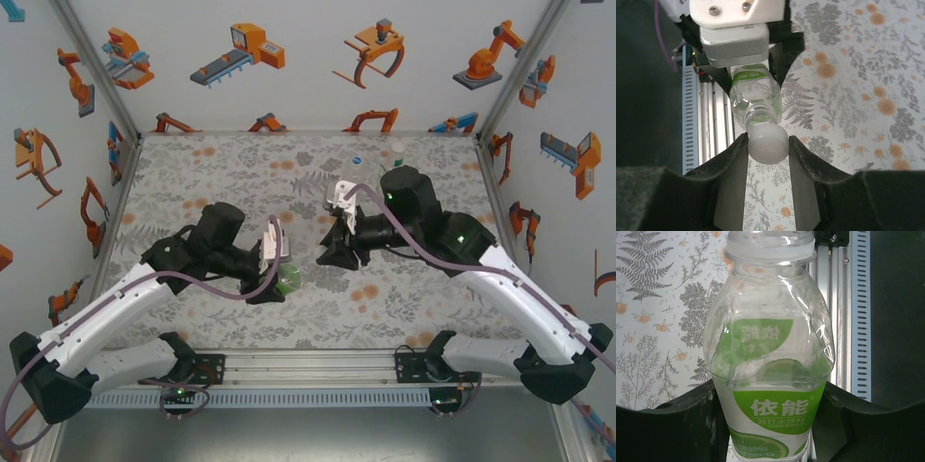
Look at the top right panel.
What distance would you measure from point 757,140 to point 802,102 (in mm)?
358

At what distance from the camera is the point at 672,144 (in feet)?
1.559

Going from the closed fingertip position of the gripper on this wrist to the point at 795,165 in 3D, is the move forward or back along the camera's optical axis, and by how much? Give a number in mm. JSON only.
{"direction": "back", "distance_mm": 40}

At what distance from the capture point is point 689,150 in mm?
468

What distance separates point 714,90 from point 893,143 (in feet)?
1.522

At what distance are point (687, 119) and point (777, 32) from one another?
432 mm

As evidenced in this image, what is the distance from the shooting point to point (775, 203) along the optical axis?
422 millimetres

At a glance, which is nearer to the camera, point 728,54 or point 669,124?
point 728,54

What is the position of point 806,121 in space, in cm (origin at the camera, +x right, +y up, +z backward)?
(8.7, -1.7, -46.7)

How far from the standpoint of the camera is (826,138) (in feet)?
1.487

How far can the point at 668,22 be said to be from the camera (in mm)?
579

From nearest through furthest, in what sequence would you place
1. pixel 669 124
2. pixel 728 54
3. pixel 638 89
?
pixel 728 54
pixel 669 124
pixel 638 89

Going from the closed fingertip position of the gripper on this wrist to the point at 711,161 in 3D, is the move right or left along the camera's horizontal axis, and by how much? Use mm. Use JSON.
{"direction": "left", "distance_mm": 27}

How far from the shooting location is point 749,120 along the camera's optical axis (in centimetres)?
16.8

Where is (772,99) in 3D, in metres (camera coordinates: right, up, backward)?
(0.001, 0.017, -0.205)

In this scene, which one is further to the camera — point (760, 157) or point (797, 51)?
point (797, 51)

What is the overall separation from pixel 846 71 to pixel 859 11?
0.199m

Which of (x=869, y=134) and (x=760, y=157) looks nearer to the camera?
(x=760, y=157)

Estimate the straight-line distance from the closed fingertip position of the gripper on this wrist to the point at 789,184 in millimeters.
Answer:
318

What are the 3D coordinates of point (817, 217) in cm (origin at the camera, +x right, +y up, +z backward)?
(1.6, -3.5, -6.4)

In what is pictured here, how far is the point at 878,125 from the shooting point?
45.3 cm

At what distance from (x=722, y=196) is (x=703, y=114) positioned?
0.454 m

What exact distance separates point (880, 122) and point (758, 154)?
0.415m

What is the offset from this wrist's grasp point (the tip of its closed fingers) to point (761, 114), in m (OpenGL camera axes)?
(-0.007, 0.020, -0.019)

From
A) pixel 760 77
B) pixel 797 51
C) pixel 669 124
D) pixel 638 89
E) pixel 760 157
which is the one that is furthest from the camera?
pixel 638 89

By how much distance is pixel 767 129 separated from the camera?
5.48 inches

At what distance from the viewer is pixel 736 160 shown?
9.4cm
